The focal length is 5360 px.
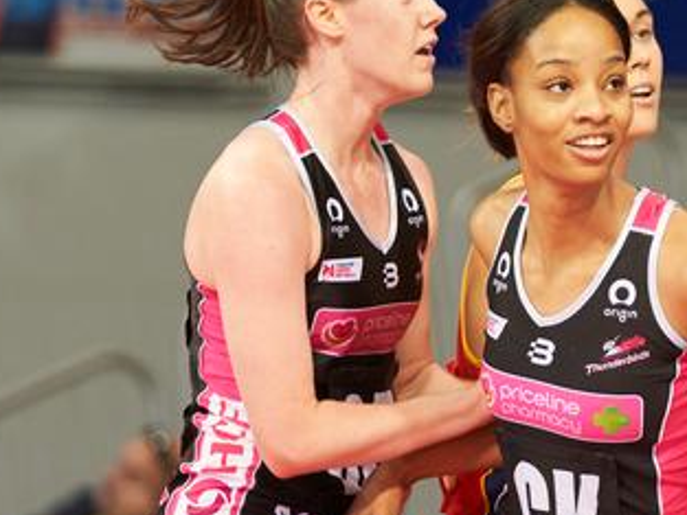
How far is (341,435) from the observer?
8933mm

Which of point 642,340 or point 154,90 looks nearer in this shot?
point 642,340

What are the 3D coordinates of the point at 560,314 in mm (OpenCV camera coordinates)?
(355, 93, 8768)

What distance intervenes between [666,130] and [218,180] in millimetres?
11121

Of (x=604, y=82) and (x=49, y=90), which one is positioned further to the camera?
(x=49, y=90)

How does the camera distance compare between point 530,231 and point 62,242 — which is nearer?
point 530,231

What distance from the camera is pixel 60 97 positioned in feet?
72.4

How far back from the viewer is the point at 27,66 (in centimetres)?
2202

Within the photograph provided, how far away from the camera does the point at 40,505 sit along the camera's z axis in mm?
21255

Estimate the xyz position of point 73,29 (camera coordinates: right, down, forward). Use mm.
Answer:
(-1108, -938, 22062)

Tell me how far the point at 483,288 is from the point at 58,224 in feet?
41.2

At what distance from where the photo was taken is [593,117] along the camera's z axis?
28.3ft

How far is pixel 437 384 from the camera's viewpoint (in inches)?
380

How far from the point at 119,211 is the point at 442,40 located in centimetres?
150

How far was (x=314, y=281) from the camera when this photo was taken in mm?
9176

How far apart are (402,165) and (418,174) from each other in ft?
0.50

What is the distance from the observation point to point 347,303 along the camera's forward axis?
925 centimetres

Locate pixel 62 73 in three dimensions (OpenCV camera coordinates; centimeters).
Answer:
(-115, -76, 2208)

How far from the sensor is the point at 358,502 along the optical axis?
30.6ft

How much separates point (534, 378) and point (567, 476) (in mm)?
170

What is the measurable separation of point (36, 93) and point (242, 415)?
12788 mm
